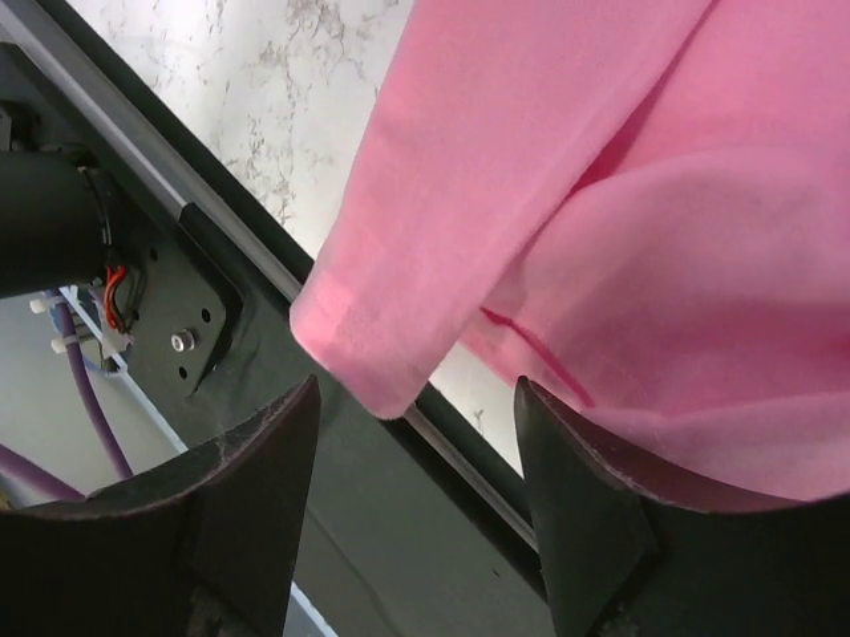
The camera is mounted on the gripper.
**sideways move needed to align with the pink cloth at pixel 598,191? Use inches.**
1.8in to the right.

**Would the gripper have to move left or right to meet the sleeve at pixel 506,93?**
Right.

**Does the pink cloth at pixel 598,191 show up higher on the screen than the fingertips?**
Yes.

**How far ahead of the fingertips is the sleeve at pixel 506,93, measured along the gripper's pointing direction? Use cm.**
5.5cm.

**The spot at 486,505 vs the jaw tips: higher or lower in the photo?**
Lower.

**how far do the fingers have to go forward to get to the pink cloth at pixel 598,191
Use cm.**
2.8cm.

